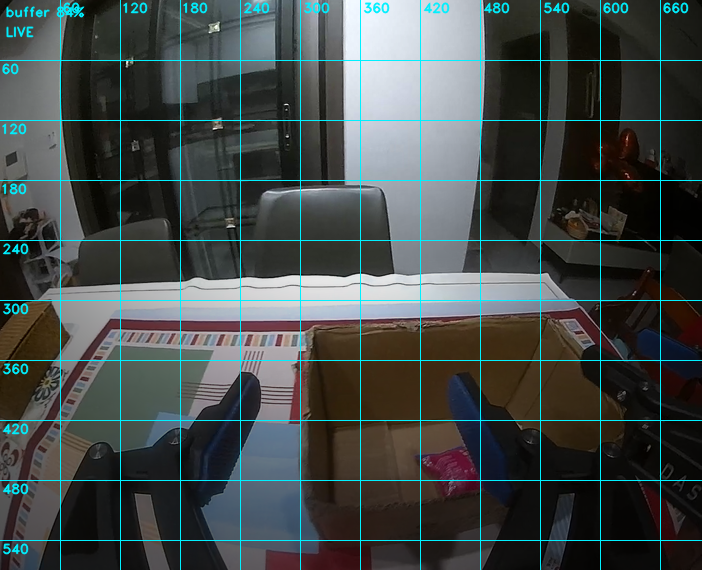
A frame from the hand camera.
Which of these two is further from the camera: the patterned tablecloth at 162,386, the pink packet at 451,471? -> the patterned tablecloth
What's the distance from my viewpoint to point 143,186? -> 130.6 centimeters
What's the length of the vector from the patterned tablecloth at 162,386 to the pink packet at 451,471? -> 38.7 centimeters
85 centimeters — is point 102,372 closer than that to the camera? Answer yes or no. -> yes
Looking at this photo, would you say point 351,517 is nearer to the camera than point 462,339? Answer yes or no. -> yes
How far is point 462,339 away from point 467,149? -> 117.1 centimeters
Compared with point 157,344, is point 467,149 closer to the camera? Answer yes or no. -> no
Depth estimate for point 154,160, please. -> 123.3 centimeters
